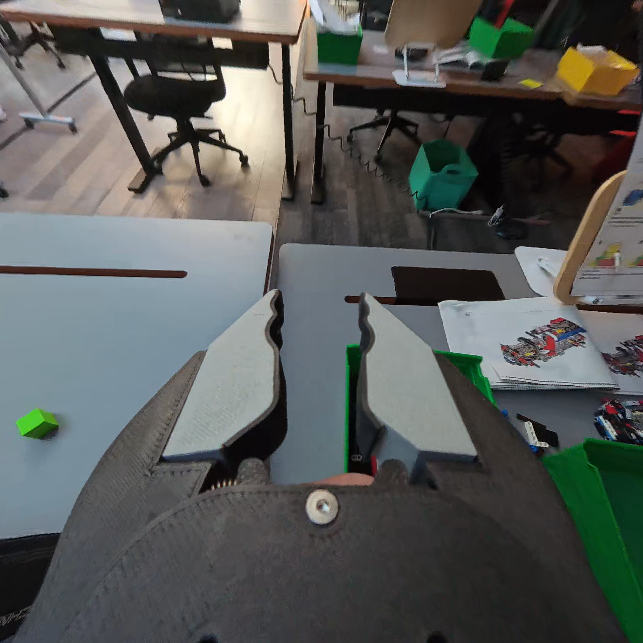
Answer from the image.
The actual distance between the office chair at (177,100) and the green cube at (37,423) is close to 1989 mm.
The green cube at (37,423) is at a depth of 345 mm.
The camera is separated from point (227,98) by 2683 mm.
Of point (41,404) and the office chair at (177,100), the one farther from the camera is the office chair at (177,100).
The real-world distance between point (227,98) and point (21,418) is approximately 3349 mm.
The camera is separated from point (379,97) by 1336 mm.
